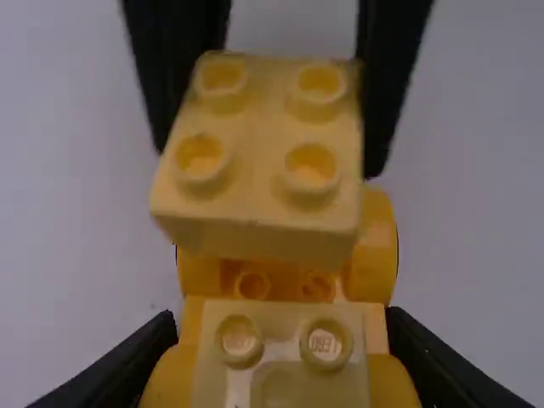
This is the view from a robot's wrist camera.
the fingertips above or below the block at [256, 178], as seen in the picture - Below
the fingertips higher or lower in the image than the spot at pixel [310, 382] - Higher
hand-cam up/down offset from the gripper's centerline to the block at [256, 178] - Up: 5 cm
